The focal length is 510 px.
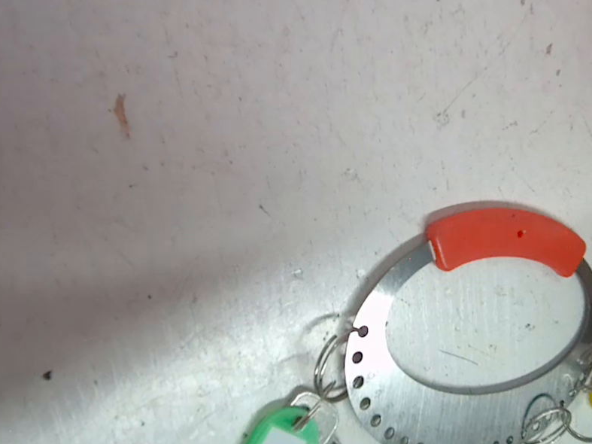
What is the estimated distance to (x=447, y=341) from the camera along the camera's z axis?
0.18m

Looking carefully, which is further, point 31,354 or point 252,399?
point 252,399

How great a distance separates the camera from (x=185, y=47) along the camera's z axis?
13.4 cm

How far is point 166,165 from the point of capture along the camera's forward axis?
0.14m

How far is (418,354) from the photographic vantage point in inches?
6.88

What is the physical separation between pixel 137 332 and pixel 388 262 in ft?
0.25

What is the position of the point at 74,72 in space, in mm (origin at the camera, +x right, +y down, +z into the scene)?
(-48, -31, 127)

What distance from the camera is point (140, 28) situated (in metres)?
0.13

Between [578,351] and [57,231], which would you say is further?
[578,351]

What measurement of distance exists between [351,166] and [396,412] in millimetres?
82

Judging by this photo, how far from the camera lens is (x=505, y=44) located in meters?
0.17

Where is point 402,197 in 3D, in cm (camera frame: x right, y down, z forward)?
(3.6, -0.7, 16.3)

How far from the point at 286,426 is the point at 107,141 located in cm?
9.0

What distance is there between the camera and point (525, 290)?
0.625ft

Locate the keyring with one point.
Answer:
[388,390]

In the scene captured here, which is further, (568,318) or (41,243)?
(568,318)

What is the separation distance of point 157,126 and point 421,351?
0.11 meters

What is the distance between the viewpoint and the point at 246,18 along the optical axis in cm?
13.8
